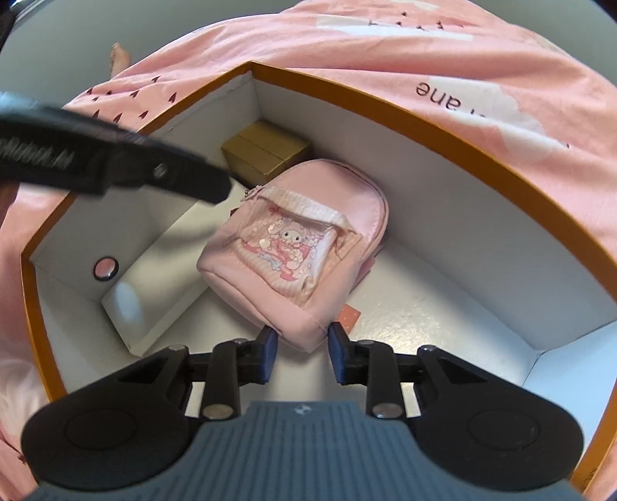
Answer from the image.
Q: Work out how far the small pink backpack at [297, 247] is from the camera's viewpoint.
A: 16.4 cm
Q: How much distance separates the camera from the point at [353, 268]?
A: 15.6 cm
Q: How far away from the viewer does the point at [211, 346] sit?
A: 19.5 cm
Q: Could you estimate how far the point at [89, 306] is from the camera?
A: 17.9 cm
